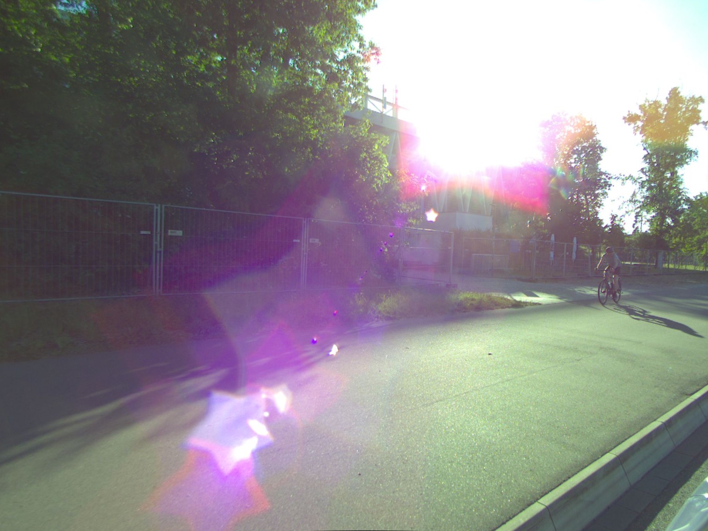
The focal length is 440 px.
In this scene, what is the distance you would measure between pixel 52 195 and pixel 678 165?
54.8 meters

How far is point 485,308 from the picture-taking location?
34.3 ft

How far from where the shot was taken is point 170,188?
36.2ft

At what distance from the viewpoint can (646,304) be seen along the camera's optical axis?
12.3m

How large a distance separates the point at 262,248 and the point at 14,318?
22.0 ft

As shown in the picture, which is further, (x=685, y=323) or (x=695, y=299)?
(x=695, y=299)

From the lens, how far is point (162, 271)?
33.9 ft

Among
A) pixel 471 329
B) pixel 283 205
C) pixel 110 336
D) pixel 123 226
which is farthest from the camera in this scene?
pixel 283 205

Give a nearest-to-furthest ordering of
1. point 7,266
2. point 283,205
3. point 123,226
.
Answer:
point 7,266 < point 123,226 < point 283,205

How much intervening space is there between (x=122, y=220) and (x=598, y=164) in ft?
168

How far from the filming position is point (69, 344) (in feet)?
18.0

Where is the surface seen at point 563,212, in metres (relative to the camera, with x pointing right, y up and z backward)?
(26.00, 6.33, -53.51)

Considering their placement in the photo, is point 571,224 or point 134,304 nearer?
point 134,304

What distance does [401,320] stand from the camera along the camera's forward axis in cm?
825

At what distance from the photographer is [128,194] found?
10322 millimetres

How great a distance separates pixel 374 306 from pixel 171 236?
17.2 feet

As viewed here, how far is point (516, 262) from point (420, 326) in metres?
26.2

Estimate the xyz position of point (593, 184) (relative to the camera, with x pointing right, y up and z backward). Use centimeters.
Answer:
(3131, 1016, -5637)

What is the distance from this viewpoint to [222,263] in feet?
36.8

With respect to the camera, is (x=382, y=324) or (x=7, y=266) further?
(x=7, y=266)

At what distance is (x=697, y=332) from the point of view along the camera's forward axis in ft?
26.0

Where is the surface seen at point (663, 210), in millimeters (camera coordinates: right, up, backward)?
(34273, 5862, -47549)

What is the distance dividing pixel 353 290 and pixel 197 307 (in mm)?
4509
